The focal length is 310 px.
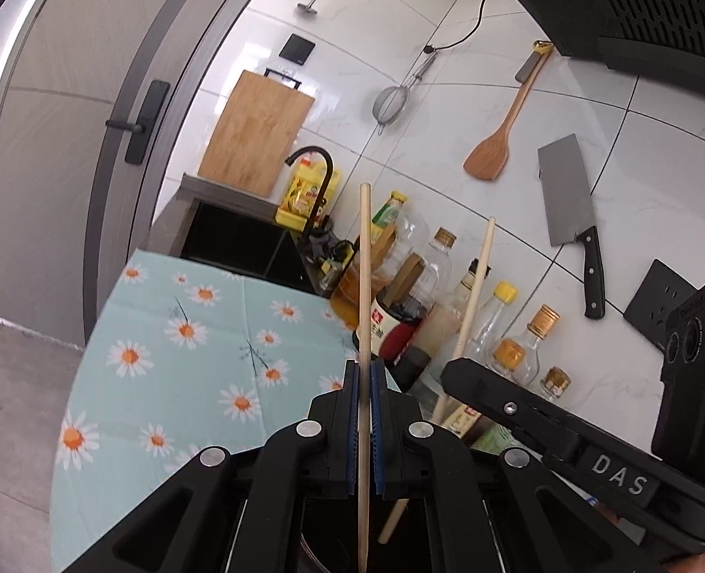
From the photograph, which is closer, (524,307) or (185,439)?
(185,439)

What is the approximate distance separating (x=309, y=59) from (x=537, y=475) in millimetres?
1056

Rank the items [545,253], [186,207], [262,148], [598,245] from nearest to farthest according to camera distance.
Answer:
[598,245]
[545,253]
[186,207]
[262,148]

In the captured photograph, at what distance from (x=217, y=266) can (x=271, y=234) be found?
208 millimetres

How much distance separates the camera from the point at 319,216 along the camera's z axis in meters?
0.98

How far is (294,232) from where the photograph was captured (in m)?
0.97

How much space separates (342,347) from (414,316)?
13.7cm

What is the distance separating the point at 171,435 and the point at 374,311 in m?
0.38

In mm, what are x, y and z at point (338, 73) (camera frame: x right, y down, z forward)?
(-53, -684, 825)

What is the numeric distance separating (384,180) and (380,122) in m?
0.20

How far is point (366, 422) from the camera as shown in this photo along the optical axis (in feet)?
0.41

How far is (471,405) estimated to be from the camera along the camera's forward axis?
0.12 m

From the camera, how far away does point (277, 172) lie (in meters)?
0.93

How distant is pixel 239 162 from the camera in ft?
2.85

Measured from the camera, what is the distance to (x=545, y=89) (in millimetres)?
421

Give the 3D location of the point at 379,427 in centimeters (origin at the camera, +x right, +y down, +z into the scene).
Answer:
(0.7, 4.0, 8.1)

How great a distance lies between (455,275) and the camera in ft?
1.76

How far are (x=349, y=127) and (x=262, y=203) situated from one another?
15.19 inches

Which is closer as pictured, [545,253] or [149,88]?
[545,253]

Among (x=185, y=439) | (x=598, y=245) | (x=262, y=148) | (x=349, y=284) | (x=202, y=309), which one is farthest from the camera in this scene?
(x=262, y=148)

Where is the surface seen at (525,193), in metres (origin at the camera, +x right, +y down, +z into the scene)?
(0.288, -0.157, 0.443)

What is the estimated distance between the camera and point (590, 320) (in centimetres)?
31.6

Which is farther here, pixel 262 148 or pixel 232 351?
pixel 262 148
